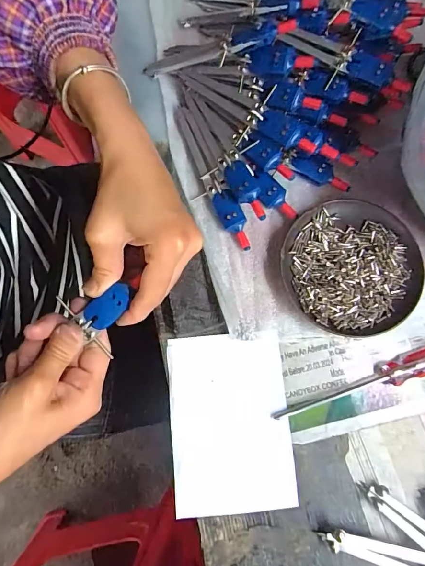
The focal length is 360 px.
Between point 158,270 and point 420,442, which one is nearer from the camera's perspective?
point 158,270

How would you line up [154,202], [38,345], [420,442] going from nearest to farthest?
1. [154,202]
2. [38,345]
3. [420,442]

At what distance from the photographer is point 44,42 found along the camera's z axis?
0.249m

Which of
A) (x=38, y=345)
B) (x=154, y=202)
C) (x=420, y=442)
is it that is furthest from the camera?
(x=420, y=442)

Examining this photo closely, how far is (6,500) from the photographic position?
0.866 metres

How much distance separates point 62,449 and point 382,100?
0.949 metres

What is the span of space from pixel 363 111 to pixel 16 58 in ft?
0.956

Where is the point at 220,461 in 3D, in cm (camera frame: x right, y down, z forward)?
(0.7, 14.3, 29.6)

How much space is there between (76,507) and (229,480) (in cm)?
72.7

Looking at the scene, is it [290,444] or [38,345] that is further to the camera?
[290,444]

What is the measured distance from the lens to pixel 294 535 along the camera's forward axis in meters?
0.283

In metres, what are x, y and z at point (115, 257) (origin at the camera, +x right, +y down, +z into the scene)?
(-0.068, -0.018, 0.254)

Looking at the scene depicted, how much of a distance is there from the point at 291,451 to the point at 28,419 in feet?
0.644

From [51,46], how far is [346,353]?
32.4 centimetres

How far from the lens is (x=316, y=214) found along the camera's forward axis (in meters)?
0.321

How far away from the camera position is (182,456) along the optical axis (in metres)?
0.297

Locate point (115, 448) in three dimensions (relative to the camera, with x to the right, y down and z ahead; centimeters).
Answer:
(-23.2, 39.5, 88.6)

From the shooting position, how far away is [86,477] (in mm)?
862

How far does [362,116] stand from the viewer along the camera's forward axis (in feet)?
1.086

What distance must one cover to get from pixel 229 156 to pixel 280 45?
10.7 centimetres

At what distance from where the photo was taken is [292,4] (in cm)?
31.1

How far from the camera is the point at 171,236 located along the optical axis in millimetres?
233

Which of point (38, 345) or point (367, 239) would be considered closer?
point (38, 345)
